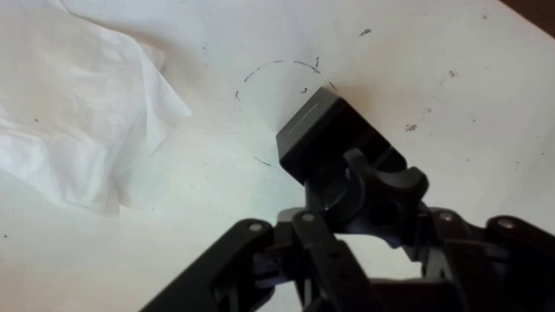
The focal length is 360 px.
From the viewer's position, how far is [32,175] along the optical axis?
0.642 ft

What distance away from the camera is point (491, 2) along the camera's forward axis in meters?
0.223

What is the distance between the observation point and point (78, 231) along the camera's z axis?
26.3cm

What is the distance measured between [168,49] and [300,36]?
8.4 cm

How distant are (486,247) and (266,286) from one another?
7.2 centimetres

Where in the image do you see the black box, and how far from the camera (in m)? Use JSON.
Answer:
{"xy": [332, 137], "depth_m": 0.183}

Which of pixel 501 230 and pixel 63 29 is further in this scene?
pixel 63 29

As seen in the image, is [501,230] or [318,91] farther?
[318,91]

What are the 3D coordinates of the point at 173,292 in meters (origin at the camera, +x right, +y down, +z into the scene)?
(-0.026, 0.035, 0.091)

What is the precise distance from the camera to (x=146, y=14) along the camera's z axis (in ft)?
0.725

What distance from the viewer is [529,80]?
0.778 ft

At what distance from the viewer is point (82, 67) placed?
0.688 ft

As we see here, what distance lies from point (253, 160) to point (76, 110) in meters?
0.110

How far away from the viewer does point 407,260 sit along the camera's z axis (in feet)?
0.899

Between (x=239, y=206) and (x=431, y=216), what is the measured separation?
6.17 inches

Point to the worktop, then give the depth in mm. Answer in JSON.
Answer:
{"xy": [494, 123], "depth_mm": 245}

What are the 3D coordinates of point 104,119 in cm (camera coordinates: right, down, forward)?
(-9.9, -2.1, 20.9)

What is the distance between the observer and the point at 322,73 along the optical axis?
233mm

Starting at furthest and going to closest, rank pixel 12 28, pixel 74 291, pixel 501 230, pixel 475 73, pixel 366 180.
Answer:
pixel 74 291 → pixel 475 73 → pixel 12 28 → pixel 366 180 → pixel 501 230

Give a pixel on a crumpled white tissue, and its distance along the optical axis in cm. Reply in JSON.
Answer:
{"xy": [72, 113], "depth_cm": 20.3}
